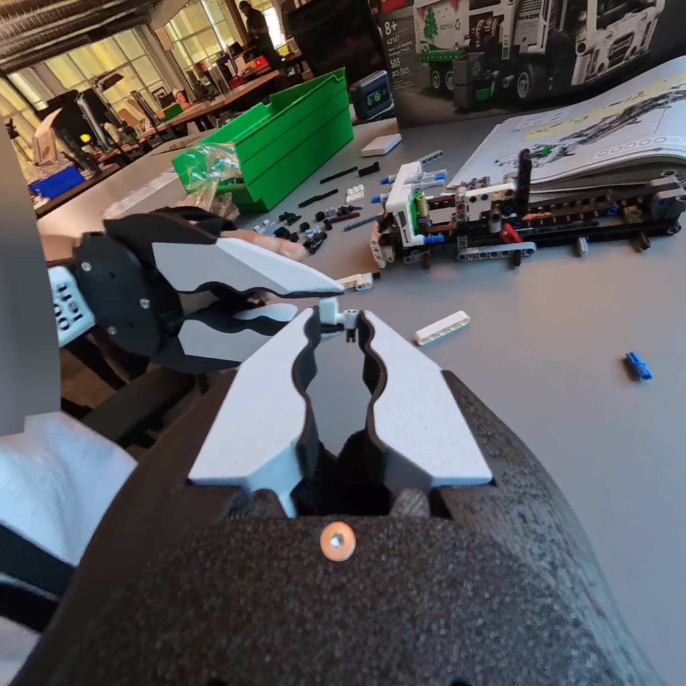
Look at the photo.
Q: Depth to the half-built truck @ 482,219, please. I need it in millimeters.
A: That's 222 millimeters.
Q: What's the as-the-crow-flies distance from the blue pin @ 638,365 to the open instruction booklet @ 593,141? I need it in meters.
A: About 0.240 meters.
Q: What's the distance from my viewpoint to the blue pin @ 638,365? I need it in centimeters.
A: The blue pin @ 638,365 sits about 14.6 centimeters away.
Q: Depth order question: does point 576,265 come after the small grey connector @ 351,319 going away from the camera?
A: yes
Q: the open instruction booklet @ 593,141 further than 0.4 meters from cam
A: no
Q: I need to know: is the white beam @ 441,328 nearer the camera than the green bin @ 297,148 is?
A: yes
